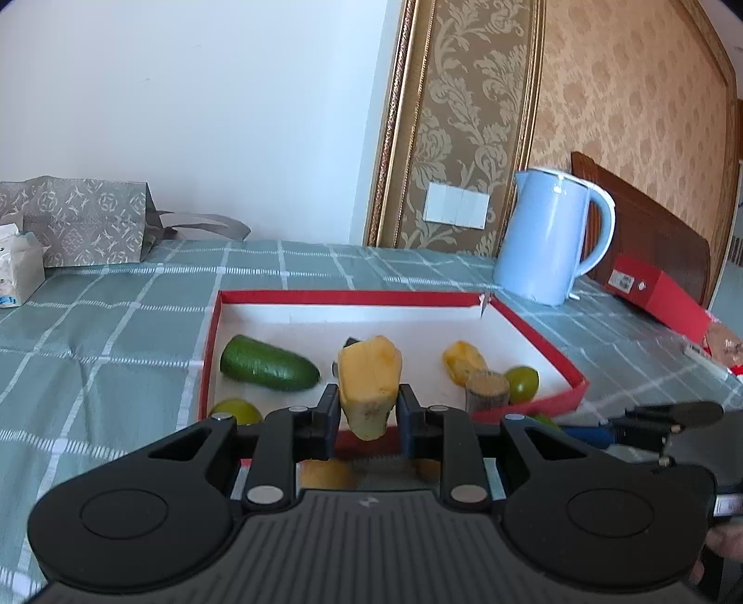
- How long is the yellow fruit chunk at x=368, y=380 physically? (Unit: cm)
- 4.2 cm
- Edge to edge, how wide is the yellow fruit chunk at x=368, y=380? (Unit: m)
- 0.024 m
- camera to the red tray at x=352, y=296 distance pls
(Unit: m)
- 0.365 m
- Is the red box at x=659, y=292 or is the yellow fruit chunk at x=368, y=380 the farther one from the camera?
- the red box
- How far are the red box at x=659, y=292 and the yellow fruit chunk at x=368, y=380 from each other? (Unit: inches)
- 29.8 in
